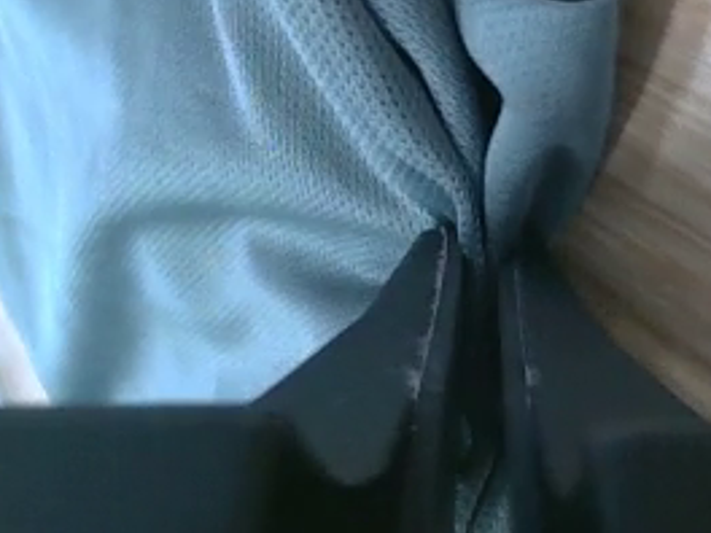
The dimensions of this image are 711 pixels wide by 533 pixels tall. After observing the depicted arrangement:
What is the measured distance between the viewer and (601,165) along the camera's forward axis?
0.131 meters

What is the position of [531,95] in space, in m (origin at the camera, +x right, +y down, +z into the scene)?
(0.020, -0.019, 0.117)

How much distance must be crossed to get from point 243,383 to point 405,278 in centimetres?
7.9

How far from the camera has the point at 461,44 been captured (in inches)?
4.92

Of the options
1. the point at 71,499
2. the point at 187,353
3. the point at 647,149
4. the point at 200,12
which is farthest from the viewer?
the point at 187,353

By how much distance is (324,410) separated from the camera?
0.279 ft

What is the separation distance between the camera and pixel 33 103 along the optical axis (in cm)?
23.0

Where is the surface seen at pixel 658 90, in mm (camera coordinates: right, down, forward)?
(35, -20, 118)

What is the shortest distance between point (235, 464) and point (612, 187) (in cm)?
9.8

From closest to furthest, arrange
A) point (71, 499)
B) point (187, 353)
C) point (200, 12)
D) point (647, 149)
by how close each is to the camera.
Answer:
point (71, 499)
point (647, 149)
point (200, 12)
point (187, 353)

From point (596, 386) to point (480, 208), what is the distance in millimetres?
45

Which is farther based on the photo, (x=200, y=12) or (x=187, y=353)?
(x=187, y=353)

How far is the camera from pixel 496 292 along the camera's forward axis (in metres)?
0.127

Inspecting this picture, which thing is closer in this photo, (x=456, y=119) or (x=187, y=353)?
(x=456, y=119)

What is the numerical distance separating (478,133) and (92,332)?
12.8cm

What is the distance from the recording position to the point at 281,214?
16.7 centimetres

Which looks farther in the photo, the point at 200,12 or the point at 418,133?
the point at 200,12

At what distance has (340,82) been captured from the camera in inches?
5.18

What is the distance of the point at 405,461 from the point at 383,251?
0.079 metres

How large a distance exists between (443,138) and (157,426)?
0.314 ft

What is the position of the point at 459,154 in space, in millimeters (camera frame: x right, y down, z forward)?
(13, -14, 129)

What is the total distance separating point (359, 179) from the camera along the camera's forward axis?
0.148 metres

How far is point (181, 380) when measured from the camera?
215mm
